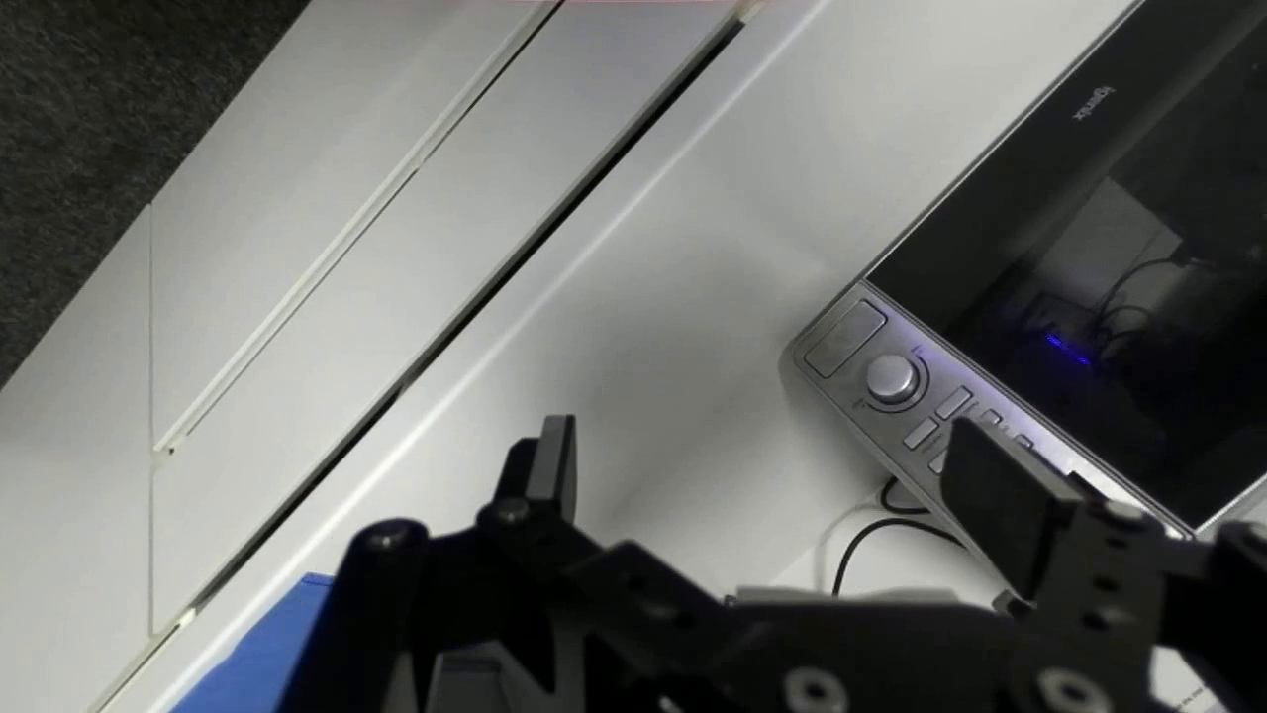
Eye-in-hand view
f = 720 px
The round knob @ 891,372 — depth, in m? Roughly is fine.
0.47
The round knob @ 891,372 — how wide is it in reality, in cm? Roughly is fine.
3
